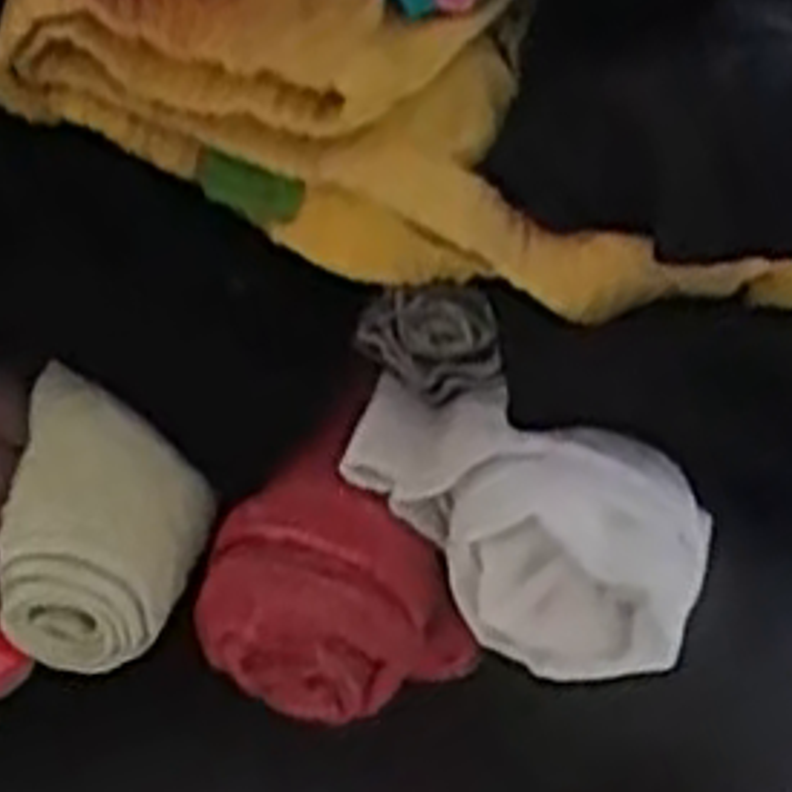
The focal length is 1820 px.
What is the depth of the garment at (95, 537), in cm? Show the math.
Endpoints: (63, 366), (63, 672)
Actual size ≈ 9.6 cm
Size in pixels = 672 - 366 = 306 px
Distance from the camera = focal length · actual size / size in pixels = 1820 · 9.6 / 306 = 57.1 cm
